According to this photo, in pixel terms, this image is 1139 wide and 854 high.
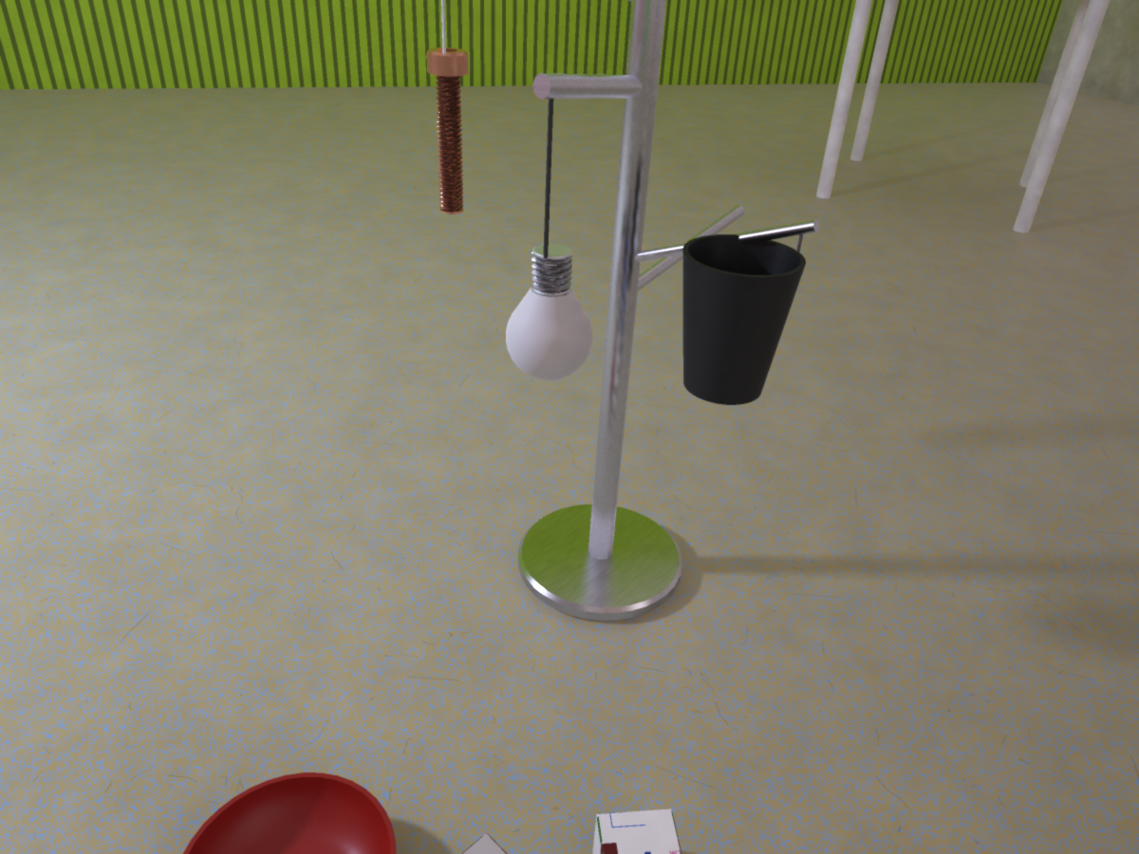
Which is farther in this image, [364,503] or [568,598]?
[364,503]

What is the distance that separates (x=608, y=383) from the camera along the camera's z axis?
614 mm

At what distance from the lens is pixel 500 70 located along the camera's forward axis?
2.617 m

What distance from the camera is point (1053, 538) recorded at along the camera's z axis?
77.9 cm

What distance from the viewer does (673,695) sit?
0.600m

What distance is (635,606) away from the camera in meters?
0.657

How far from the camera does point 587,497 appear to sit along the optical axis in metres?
0.798

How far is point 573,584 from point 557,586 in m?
0.014

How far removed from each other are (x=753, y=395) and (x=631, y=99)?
19.6 cm

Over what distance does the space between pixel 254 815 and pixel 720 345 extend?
0.387m

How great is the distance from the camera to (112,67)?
2291mm

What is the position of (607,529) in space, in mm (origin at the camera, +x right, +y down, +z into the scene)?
(32, 85, 686)

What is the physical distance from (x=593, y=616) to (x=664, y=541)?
0.108 meters

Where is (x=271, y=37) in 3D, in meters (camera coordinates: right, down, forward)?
(-0.851, -1.115, 2.374)

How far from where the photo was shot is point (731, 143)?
2.108m

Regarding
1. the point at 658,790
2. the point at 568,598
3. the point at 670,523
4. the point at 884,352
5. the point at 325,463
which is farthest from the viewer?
the point at 884,352

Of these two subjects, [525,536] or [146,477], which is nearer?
[525,536]
